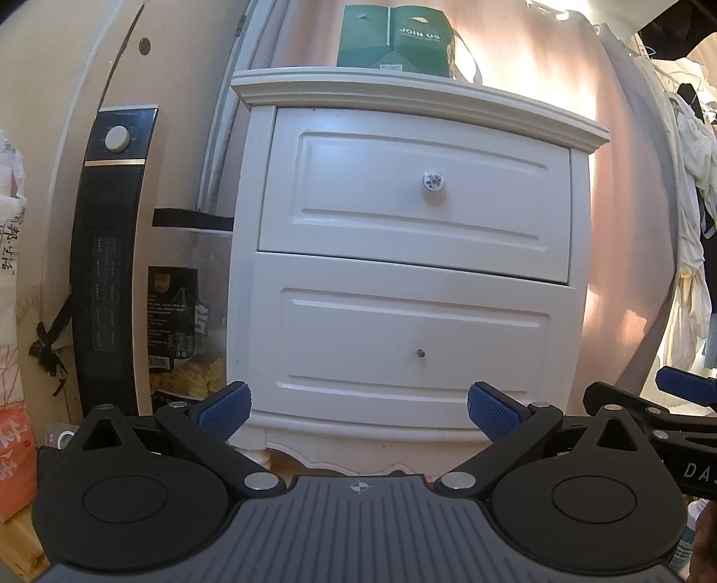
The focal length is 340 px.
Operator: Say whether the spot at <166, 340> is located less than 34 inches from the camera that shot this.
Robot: yes
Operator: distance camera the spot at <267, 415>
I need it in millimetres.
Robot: I'd say 383 millimetres.
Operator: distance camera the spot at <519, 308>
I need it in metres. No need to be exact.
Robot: That's 0.37 metres.
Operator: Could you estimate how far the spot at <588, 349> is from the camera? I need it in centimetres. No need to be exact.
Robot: 85 centimetres or so.
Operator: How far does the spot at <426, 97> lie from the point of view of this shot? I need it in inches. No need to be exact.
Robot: I'd estimate 13 inches.
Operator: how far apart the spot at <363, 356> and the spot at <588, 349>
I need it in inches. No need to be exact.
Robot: My estimate is 34 inches.
